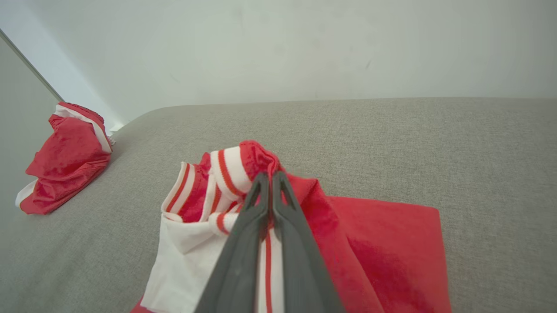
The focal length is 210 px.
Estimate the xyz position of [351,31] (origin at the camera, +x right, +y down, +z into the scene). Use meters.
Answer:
(0.137, -0.269, 0.398)

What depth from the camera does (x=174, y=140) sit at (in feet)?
1.199

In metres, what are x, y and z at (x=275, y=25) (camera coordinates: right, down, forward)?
(-0.008, -0.311, 0.446)

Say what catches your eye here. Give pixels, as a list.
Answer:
- raised striped cuff (231, 170)

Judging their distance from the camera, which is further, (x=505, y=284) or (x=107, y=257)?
(x=107, y=257)

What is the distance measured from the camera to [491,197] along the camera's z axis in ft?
0.522

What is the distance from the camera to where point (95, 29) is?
0.660 meters

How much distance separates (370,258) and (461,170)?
0.394 feet

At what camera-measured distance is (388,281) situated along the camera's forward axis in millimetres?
138

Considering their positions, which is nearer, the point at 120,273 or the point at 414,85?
the point at 120,273

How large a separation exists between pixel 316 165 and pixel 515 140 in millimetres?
192

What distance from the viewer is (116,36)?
0.646m

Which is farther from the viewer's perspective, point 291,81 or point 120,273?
point 291,81

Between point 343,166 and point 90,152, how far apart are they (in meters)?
0.394

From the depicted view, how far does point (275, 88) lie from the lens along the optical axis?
54.9cm

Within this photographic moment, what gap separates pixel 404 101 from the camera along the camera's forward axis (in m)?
0.296

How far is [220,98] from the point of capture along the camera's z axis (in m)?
0.646

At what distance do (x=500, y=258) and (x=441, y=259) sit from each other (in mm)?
36
